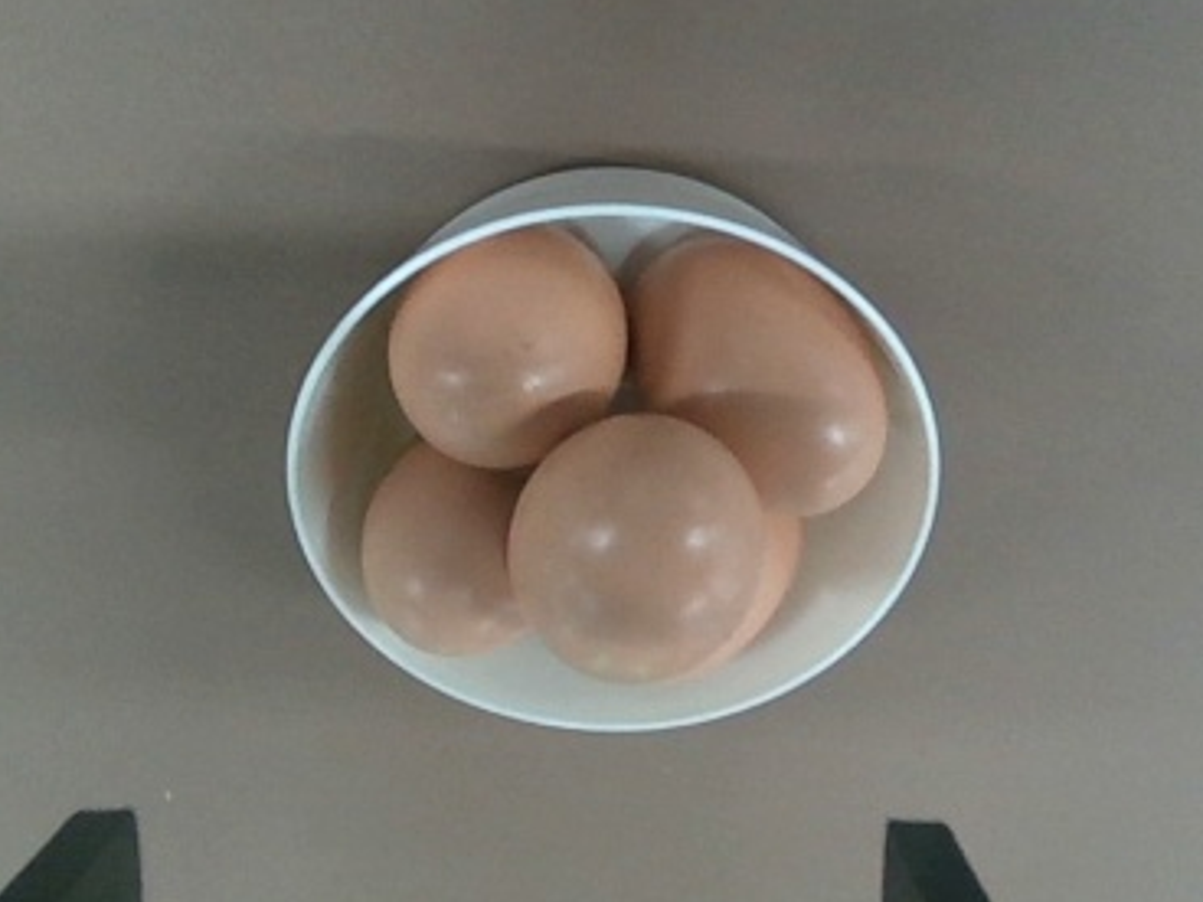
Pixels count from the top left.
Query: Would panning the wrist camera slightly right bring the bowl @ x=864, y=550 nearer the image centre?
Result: yes
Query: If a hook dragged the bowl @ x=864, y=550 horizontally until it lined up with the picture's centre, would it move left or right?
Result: left
